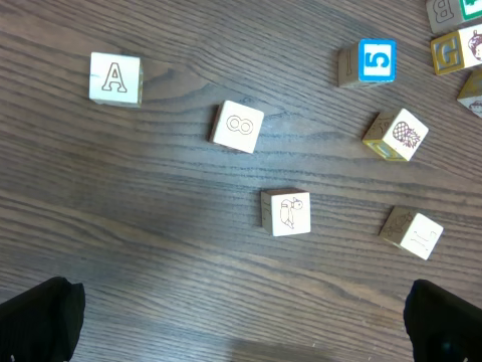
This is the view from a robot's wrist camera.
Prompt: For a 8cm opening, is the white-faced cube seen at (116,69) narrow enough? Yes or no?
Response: yes

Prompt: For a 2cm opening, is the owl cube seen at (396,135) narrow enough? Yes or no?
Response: no

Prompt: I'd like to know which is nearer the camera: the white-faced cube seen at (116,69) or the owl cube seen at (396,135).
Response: the white-faced cube

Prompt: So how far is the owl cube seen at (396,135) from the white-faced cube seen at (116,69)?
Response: approx. 207mm

